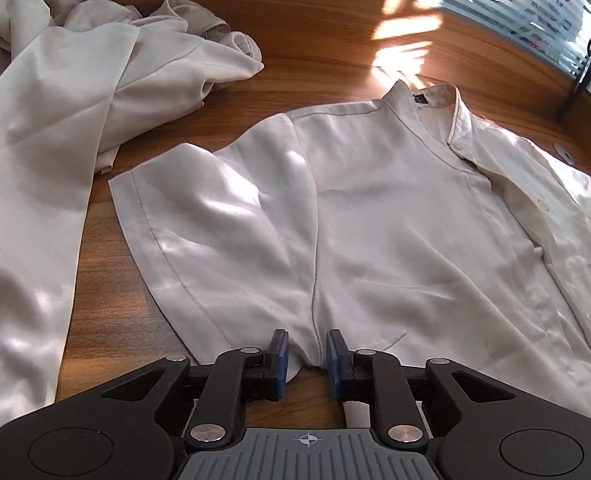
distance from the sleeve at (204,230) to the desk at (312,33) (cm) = 34.6
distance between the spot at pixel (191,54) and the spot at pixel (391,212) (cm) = 22.7
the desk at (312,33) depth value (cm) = 40.5
